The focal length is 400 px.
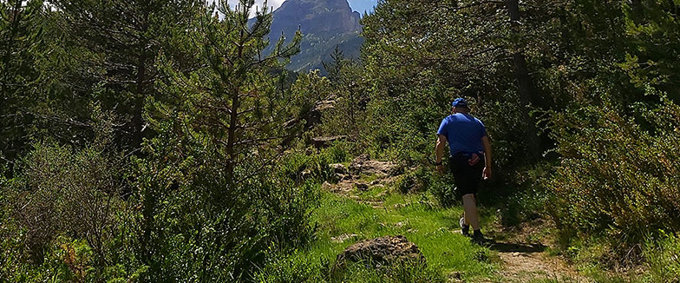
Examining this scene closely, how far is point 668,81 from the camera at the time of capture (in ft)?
16.6

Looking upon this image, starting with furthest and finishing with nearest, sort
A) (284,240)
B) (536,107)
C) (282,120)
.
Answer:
1. (536,107)
2. (282,120)
3. (284,240)

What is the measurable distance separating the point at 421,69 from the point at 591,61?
2.78 metres

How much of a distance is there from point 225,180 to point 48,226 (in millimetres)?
2047

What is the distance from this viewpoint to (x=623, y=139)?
14.7 ft

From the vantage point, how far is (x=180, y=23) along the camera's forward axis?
11576mm

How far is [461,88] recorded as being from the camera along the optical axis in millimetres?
9587

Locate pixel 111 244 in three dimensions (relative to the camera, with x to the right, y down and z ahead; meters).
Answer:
(-1.69, 0.76, 2.89)

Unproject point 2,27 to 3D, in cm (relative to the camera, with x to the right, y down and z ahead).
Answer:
(-888, -299, 1001)

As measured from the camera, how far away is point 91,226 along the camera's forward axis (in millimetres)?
3237

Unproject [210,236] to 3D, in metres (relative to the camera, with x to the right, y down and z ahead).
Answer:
(-1.14, 0.83, 3.48)

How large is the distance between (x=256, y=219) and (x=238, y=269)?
894mm

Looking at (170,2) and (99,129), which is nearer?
(99,129)

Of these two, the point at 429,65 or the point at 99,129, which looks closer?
the point at 99,129

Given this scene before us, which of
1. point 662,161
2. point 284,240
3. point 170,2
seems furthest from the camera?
point 170,2

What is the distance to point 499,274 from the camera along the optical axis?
3947 mm

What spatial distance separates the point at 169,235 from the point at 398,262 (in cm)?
196

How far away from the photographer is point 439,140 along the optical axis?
225 inches

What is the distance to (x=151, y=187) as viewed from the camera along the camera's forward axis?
3.11m

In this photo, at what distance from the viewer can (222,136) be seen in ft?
19.8

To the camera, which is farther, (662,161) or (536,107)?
(536,107)

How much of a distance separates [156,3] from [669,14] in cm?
1210

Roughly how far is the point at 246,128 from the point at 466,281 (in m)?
3.76
